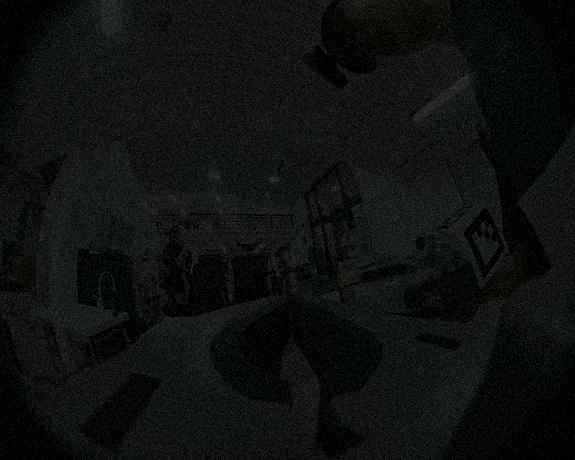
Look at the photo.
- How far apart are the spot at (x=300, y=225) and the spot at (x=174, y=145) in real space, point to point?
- 6.78 meters.
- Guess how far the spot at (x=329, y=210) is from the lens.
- 5.64 meters.
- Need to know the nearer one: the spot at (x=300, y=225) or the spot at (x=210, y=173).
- The spot at (x=210, y=173).
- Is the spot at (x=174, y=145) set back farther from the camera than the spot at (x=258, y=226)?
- No.
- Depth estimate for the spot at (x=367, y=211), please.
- 3.71 meters.
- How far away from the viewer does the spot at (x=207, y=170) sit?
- 5.75 meters.
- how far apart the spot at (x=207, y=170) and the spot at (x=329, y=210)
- 5.87 meters.
